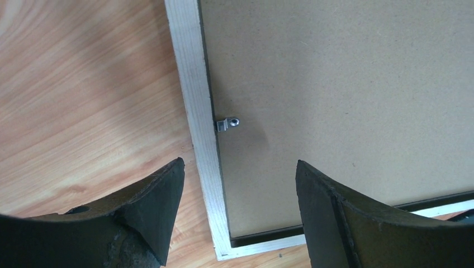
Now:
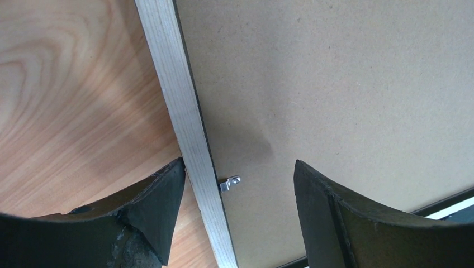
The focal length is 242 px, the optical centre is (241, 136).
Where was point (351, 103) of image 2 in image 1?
[368, 59]
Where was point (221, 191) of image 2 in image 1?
[218, 132]
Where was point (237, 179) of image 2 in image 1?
[236, 122]
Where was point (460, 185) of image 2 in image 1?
out of view
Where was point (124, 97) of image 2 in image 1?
[130, 11]
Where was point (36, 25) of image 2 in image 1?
out of view
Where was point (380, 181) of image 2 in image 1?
[391, 156]
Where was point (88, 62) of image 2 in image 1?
out of view
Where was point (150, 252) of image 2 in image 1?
on the gripper
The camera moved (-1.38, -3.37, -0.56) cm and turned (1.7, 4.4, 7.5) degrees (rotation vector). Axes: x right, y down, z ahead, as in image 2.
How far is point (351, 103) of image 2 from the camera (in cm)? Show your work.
In image 1: (368, 59)
Lens distortion: small
Corrected for the turn = (368, 59) rotated by (-1.7, -4.4, -7.5) degrees = (334, 55)
Shift in y = 55 - 103 = -48 px
Pixels from centre = 55 - 136 = -81 px
Depth = (focal length * move down - pixels from centre * move ahead) / shift = (242 * (-3.37) - (-81) * (-0.56)) / (-48) = (-815.54 - 45.36) / (-48) = -860.9 / (-48) = 17.9 cm
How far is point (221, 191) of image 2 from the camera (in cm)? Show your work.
In image 1: (218, 132)
Lens distortion: small
Corrected for the turn = (218, 132) rotated by (-1.7, -4.4, -7.5) degrees = (199, 143)
Shift in y = 143 - 191 = -48 px
Pixels from centre = 143 - 136 = 7 px
Depth = (focal length * move down - pixels from centre * move ahead) / shift = (242 * (-3.37) - 7 * (-0.56)) / (-48) = (-815.54 - (-3.92)) / (-48) = -811.62 / (-48) = 16.9 cm
